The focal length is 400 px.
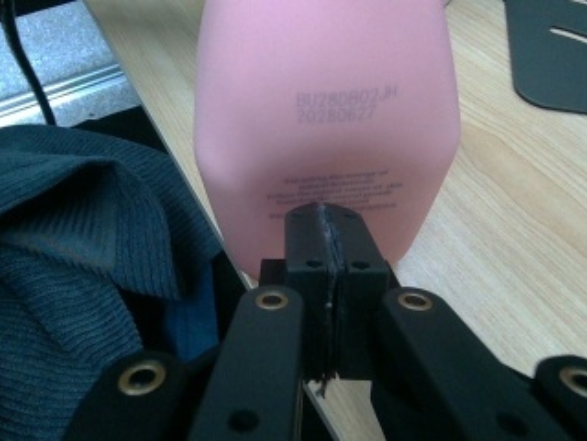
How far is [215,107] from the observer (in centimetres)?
9.8

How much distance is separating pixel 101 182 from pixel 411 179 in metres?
0.14

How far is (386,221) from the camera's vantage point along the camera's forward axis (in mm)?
117

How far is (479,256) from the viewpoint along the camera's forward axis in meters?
0.16

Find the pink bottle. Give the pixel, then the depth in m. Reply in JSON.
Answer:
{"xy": [327, 120], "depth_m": 0.103}

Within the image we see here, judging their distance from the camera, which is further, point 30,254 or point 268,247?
point 30,254

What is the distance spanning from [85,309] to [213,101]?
0.392 feet

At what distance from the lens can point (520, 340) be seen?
14.1 centimetres

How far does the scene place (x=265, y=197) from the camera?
10.1cm

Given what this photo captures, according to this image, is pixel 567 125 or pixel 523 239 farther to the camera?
pixel 567 125

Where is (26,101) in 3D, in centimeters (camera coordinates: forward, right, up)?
(112.1, -77.6, 34.4)

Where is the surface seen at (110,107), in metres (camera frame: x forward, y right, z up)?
(1.096, -0.513, 0.317)

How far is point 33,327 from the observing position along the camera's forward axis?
0.544 ft

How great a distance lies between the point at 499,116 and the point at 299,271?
0.557 ft

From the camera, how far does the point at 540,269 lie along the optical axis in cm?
15.6

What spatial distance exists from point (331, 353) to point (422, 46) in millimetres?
76

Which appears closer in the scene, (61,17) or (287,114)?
(287,114)

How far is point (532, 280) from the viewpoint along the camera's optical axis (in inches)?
6.04
